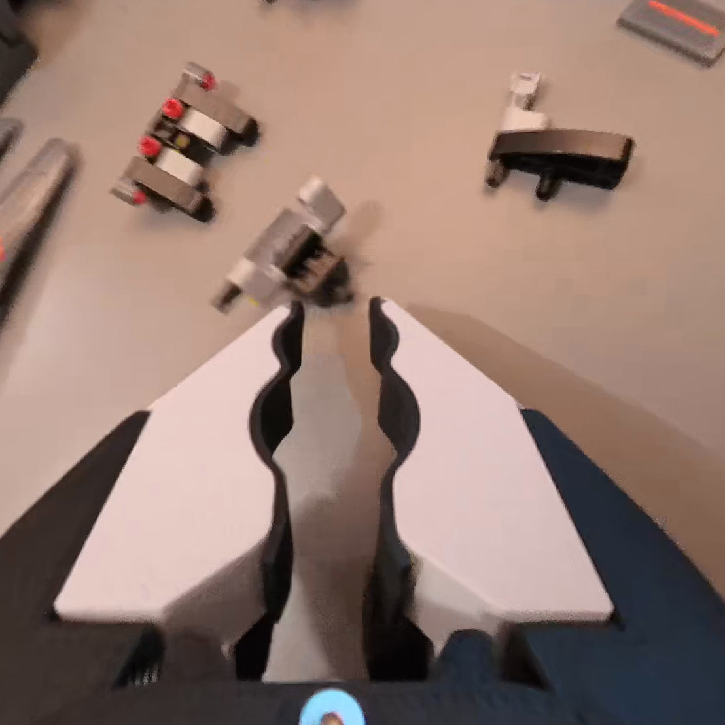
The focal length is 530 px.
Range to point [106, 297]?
That's 18.6 centimetres.
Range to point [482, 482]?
That's 8.1 centimetres.
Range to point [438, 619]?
That's 7.0 centimetres.
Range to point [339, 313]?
That's 17.1 centimetres.
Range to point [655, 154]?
That's 16.6 centimetres.
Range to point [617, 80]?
That's 17.3 centimetres.
